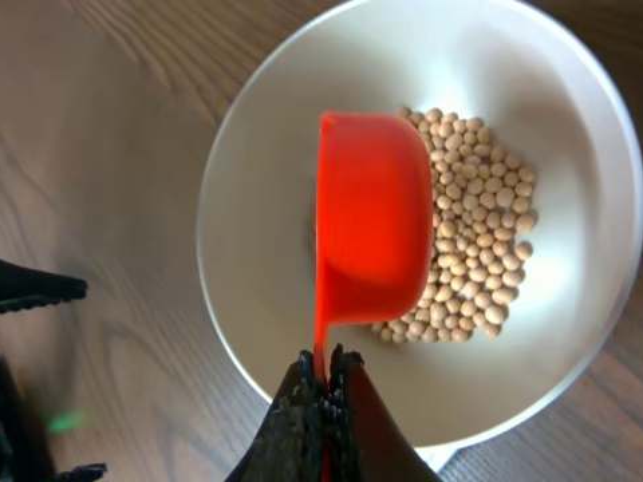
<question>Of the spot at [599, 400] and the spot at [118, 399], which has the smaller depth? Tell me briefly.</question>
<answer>Closer: the spot at [599, 400]</answer>
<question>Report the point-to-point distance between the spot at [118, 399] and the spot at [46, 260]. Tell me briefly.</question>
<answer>Close to 189mm.</answer>
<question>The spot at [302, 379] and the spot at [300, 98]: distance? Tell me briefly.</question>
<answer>Around 149mm, point to point.</answer>
